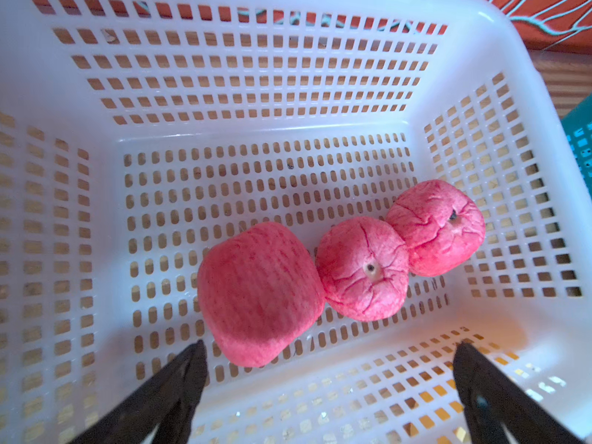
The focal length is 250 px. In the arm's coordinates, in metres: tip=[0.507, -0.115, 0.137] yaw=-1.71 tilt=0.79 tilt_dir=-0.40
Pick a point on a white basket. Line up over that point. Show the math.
White basket: at (107, 198)
Where the gripper would land: (308, 335)
Gap right in the picture ~ -0.141 m
Gap up in the picture ~ 0.084 m
Picture right, in the arm's axes = (cos(yaw), sin(yaw)) = (cos(-1.71), sin(-1.71)) = (-0.139, -0.990)
Picture up, in the arm's axes = (-sin(yaw), cos(yaw)) = (0.990, -0.139)
Move = gap right * picture right + gap up * picture up = -0.141 * (-0.139, -0.990) + 0.084 * (0.990, -0.139) = (0.103, 0.128) m
Goal = tip + move = (0.507, -0.115) + (0.103, 0.128) = (0.610, 0.013) m
Distance to move = sqrt(0.103**2 + 0.128**2) = 0.164 m
Lined up to begin with (within 0.02 m)? 0.164 >= 0.02, so no
